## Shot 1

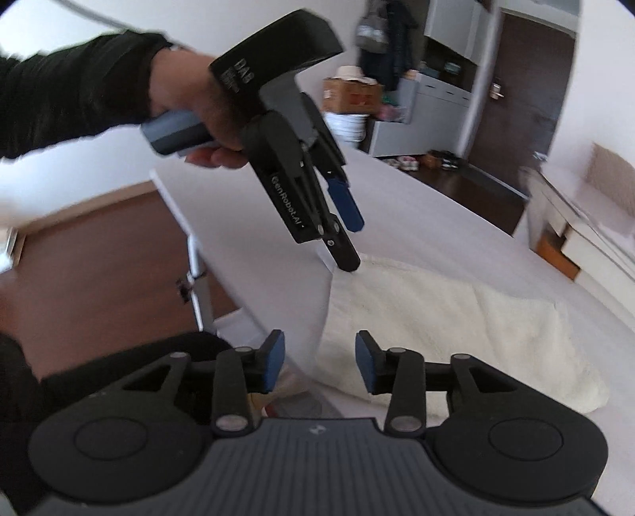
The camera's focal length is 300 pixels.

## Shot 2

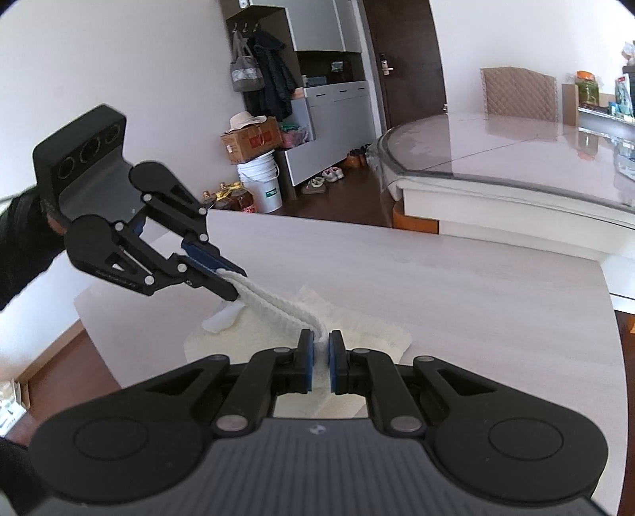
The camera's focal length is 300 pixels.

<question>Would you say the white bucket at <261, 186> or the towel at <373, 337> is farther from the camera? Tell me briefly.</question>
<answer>The white bucket, it's more distant.</answer>
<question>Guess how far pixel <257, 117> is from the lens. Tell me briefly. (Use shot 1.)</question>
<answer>Looks like 15.2 cm.</answer>
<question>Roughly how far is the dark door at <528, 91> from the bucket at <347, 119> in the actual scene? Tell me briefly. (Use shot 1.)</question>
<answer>226.8 cm</answer>
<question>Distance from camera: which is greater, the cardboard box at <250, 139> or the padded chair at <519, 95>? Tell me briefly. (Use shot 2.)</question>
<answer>My answer is the cardboard box.</answer>
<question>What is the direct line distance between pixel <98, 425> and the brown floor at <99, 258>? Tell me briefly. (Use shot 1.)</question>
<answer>152.2 cm</answer>
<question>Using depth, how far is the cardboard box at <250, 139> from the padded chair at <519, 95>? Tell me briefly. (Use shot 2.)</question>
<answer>Somewhere around 177.9 cm.</answer>
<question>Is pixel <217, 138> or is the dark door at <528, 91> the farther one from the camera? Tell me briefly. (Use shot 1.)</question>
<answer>the dark door at <528, 91></answer>
